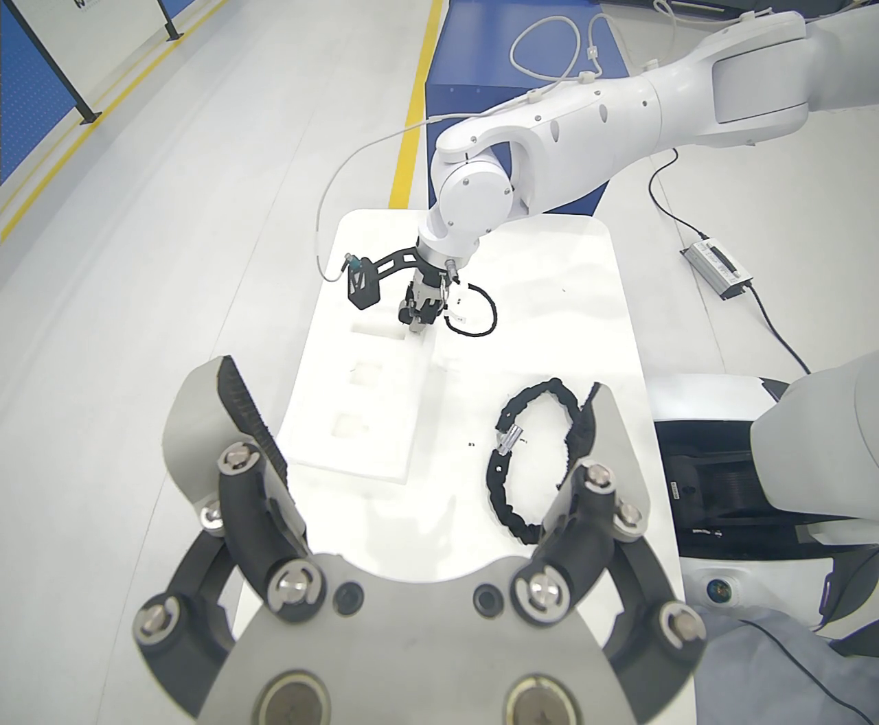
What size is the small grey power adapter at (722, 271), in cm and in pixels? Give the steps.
Real size ≈ 29.0 cm
Edges: (695, 242), (742, 293)
Apparent size = √((742 − 695)² + (293 − 242)²) = 69 px
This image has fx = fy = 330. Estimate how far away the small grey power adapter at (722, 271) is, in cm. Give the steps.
Distance from the camera = focal length × real size / apparent size = 330 × 29.0 / 69 = 138.7 cm
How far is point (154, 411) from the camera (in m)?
1.224
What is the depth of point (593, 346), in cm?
58.1
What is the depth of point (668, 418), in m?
0.755
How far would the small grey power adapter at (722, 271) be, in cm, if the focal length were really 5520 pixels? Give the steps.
Distance from the camera = focal length × real size / apparent size = 5520 × 29.0 / 69 = 2320.0 cm
